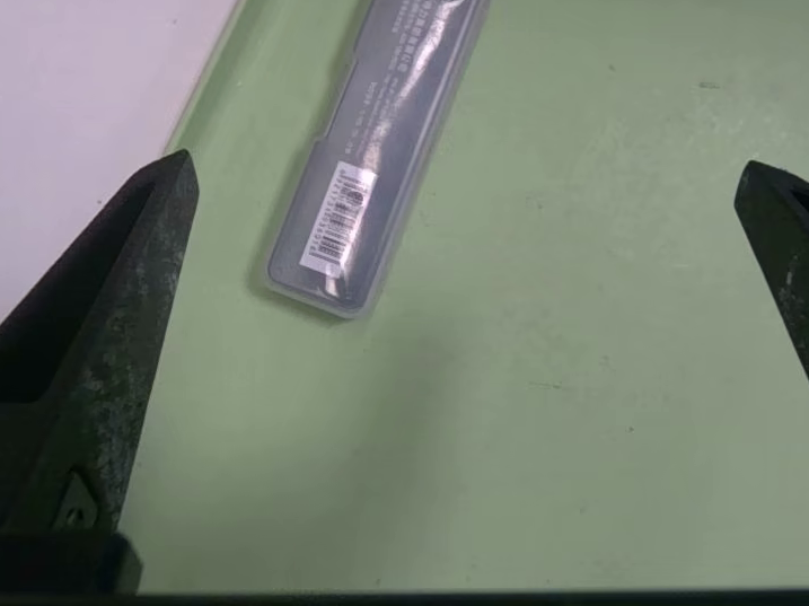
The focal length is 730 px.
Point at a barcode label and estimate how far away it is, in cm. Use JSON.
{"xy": [350, 190], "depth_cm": 22.7}
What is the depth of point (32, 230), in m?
0.25
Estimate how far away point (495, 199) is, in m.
0.24
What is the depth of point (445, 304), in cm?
23.7
